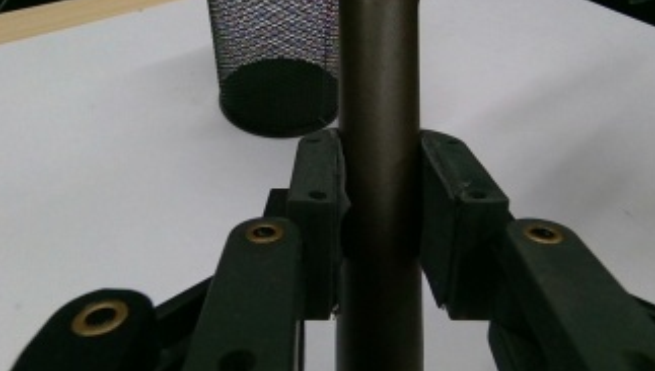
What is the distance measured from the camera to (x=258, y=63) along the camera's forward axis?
0.239 metres

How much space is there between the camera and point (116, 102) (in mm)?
291

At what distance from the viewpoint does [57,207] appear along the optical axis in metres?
0.230

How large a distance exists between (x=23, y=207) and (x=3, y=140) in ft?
0.195

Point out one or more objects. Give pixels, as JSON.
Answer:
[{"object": "black mesh cup", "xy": [268, 47]}]

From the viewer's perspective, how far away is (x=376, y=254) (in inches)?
3.63

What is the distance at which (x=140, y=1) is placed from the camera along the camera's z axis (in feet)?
1.403

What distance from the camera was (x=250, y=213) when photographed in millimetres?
234

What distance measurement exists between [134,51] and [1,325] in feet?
0.704

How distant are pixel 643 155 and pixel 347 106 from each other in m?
0.284

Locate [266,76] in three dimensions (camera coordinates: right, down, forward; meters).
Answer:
(-0.033, -0.061, 0.244)

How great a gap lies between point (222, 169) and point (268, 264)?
0.197 m

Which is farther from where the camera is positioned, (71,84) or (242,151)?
(71,84)

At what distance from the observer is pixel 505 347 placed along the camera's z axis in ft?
0.239

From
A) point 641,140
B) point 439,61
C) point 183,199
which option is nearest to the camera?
point 183,199

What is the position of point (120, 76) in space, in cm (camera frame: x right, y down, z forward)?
(-14.4, -7.7, 31.1)

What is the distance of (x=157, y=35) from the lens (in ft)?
1.147

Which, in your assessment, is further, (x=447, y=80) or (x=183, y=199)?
(x=447, y=80)
